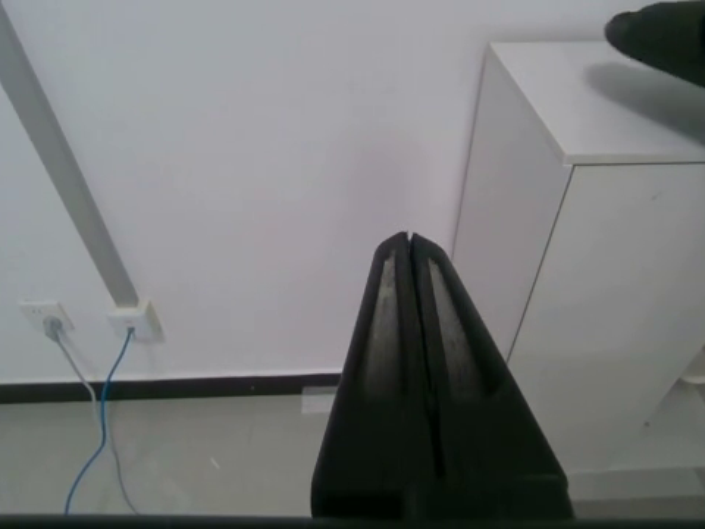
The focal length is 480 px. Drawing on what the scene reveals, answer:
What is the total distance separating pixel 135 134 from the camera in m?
0.649

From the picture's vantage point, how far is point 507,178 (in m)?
0.522

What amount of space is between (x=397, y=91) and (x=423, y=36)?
73mm

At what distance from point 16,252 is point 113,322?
0.185 metres

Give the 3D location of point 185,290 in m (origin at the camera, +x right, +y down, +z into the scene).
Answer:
(-0.288, 0.045, 0.849)

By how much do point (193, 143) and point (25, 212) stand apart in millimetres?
293

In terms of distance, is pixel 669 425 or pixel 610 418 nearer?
pixel 610 418

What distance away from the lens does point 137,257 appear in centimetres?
79.4

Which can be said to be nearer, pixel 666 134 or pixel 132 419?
pixel 666 134

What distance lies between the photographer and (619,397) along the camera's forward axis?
63.6cm

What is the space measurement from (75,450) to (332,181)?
78.9cm

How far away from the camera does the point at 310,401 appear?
1.062m

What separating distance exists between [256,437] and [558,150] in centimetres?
85.1

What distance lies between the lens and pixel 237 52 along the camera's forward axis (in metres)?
0.583

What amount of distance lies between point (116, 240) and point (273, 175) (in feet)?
0.918

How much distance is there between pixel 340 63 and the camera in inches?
23.45

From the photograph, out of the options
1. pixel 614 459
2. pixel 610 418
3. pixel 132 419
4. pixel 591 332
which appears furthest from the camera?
pixel 132 419

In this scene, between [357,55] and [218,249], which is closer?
[357,55]

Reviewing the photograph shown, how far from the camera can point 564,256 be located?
0.438 metres

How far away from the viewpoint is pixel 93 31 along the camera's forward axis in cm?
56.4

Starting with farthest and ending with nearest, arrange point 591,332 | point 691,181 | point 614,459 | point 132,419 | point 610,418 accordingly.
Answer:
point 132,419 > point 614,459 > point 610,418 > point 591,332 > point 691,181

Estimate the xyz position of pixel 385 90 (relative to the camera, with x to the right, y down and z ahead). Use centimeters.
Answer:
(4.2, -22.1, 61.9)

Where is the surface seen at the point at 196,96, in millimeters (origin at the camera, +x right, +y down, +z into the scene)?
(-196, -211, 617)
